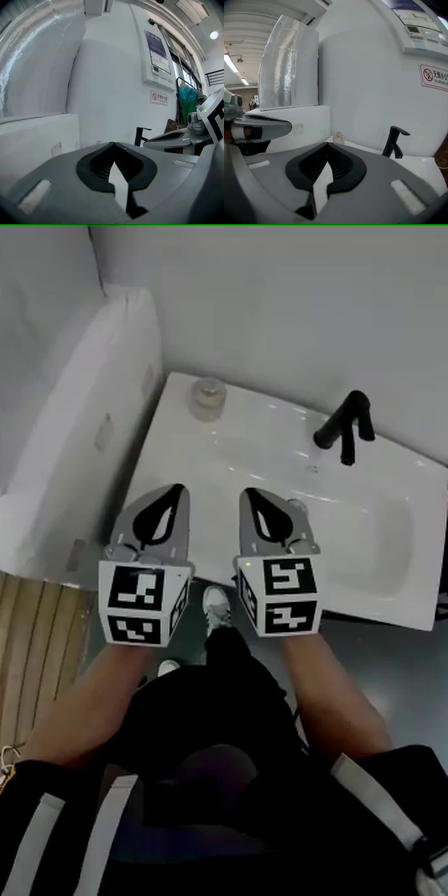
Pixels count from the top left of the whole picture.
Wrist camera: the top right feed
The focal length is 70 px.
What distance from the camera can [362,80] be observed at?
0.338 meters

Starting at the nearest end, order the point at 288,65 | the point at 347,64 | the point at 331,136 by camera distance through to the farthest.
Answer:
the point at 288,65
the point at 347,64
the point at 331,136

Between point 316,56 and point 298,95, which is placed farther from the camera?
point 316,56

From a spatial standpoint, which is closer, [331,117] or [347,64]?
[347,64]

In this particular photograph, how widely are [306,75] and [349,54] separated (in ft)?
0.995

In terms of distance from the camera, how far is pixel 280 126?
0.292ft

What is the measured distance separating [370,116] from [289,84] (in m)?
0.460

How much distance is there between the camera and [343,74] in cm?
38.8

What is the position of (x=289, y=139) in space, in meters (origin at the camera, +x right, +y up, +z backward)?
(-0.210, -0.128, -0.247)

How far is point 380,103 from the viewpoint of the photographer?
308mm

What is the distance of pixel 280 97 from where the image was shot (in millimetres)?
245

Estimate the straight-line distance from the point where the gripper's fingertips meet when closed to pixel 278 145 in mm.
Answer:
260

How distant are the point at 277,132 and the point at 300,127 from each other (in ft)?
0.753

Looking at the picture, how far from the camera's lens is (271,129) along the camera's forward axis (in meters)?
0.073

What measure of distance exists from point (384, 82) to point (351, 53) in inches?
10.68

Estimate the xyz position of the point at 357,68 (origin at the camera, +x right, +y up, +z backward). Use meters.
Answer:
(0.130, 0.252, -0.336)

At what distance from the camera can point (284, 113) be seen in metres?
0.232

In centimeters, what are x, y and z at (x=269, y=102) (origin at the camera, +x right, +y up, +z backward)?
(-29.2, 4.3, -20.5)

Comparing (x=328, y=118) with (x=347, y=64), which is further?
(x=328, y=118)

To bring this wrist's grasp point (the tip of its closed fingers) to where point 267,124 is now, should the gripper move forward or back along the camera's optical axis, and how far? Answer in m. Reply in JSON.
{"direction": "back", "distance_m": 0.040}

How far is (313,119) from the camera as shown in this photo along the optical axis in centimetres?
35.9

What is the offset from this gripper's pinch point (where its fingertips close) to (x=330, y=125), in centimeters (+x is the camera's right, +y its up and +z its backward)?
(-2.0, -5.4, -38.7)

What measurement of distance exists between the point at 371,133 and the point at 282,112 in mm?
456

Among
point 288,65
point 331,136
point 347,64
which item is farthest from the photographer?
point 331,136

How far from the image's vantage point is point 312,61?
0.366 meters

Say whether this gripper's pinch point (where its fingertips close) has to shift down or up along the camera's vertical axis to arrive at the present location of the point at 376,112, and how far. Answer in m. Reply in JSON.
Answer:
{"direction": "up", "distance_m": 0.047}

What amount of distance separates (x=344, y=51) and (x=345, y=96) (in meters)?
0.314
